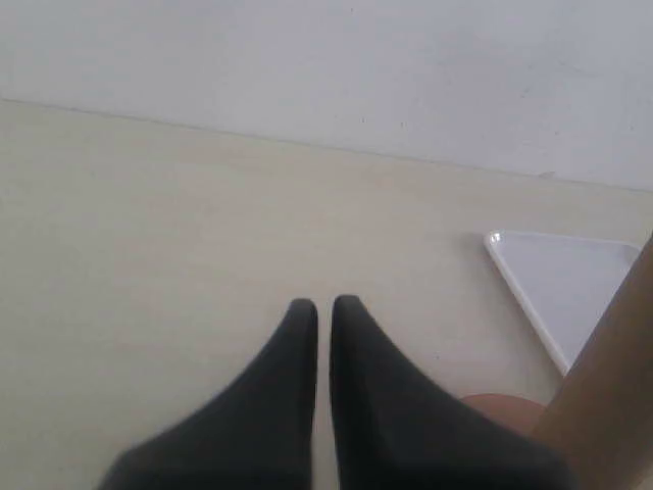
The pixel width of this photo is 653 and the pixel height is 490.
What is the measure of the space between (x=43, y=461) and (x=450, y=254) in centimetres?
37.4

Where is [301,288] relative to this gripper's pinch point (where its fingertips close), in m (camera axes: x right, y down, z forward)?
(-0.021, 0.024, 0.300)

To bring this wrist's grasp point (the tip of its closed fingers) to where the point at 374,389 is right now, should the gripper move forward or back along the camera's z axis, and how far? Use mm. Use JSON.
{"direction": "back", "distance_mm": 44}

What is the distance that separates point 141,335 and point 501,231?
0.38m

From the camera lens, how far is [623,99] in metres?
0.64

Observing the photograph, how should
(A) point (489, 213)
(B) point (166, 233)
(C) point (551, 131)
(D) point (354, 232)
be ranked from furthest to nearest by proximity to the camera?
(C) point (551, 131), (A) point (489, 213), (D) point (354, 232), (B) point (166, 233)

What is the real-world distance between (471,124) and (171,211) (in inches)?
15.77

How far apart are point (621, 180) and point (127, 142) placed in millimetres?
663

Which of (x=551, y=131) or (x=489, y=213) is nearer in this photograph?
(x=489, y=213)

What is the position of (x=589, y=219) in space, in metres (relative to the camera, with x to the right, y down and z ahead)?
(0.323, -0.003, 0.619)

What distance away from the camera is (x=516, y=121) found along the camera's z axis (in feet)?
2.17

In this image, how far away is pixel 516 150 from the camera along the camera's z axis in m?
0.69

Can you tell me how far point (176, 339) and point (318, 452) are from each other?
0.13 meters

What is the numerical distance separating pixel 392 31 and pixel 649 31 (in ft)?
0.98

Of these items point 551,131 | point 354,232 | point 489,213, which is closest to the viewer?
point 354,232

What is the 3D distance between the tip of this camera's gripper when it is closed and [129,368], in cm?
25.1

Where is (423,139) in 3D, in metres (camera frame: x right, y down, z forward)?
(0.133, -0.111, 0.673)

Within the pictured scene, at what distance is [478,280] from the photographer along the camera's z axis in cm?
47.4

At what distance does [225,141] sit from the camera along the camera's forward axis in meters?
0.64

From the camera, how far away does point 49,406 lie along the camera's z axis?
295 mm

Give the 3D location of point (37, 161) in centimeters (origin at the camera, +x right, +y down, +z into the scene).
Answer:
(-29.6, -6.2, 52.3)

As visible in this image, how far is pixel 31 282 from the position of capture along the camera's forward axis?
377 millimetres

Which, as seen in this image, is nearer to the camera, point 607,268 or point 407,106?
point 607,268

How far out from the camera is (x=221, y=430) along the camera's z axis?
0.06 m

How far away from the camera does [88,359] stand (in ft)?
1.07

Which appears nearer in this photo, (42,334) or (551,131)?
(42,334)

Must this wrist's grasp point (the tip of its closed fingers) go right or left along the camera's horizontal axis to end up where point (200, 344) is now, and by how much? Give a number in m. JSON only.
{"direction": "left", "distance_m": 0.088}
